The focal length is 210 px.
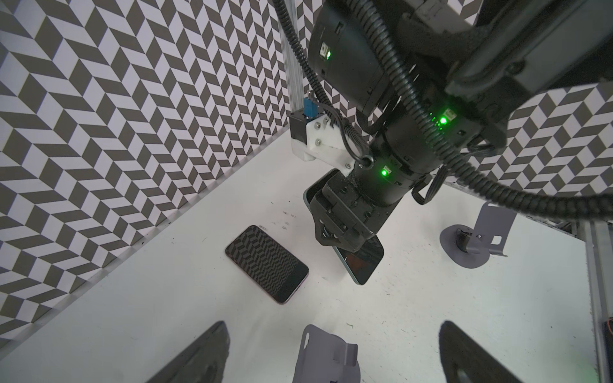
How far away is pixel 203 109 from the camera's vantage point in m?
0.43

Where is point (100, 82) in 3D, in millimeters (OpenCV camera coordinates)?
(-316, -163, 295)

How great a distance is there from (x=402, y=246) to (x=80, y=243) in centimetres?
53.9

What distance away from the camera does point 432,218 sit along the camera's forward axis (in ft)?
1.43

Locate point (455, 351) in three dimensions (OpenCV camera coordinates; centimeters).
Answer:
(4.6, 4.9, 7.9)

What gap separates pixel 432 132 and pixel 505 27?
4.9 centimetres

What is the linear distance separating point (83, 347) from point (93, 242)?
0.15 m

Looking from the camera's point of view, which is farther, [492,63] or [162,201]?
[162,201]

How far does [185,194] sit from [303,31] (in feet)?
1.46

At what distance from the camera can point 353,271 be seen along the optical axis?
296mm

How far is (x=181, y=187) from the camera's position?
0.45 m

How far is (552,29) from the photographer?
0.267ft

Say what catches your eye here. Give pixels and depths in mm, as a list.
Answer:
- held phone (363, 265): 301 mm
- empty grey stand (326, 356): 226 mm

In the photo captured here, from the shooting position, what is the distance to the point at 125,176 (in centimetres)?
36.1

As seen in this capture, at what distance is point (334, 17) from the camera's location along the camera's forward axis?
0.13 meters

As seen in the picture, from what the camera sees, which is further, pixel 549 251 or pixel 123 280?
pixel 549 251

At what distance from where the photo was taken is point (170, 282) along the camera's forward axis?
0.36 m

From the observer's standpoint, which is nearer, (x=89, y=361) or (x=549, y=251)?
(x=89, y=361)
